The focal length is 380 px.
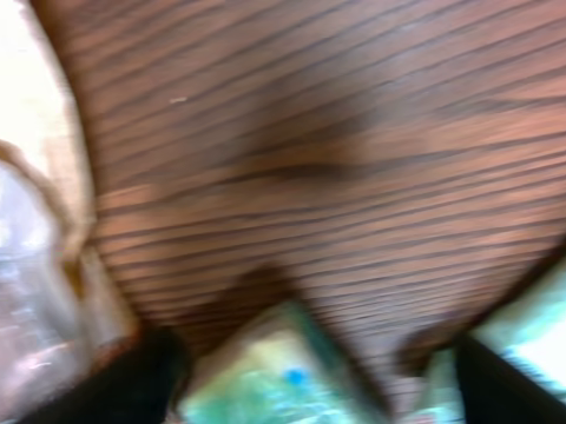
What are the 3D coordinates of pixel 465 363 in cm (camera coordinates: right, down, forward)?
(3.7, 3.1, 7.5)

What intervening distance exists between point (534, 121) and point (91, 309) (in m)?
0.161

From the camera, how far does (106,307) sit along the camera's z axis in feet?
0.456

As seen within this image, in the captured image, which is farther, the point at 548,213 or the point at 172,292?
the point at 172,292

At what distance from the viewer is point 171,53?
0.420 ft

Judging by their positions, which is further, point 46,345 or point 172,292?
point 172,292

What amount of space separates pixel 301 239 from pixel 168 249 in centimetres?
5.0

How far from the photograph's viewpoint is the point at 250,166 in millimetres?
135

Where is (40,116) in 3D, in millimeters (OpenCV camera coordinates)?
(-73, -29, 118)

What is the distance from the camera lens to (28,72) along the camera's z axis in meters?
0.118

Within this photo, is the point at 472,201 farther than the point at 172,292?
No

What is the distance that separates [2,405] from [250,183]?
0.370ft

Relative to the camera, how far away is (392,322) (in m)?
0.144

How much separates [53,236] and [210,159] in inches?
2.22

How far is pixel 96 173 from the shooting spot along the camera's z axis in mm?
142

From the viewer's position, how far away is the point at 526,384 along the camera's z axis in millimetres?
63

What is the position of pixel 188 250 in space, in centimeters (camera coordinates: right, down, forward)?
(-3.5, 1.4, 14.6)

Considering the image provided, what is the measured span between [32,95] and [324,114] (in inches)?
3.53

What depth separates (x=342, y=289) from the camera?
0.143m

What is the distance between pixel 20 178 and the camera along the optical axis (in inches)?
4.72

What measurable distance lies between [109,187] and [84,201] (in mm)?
15
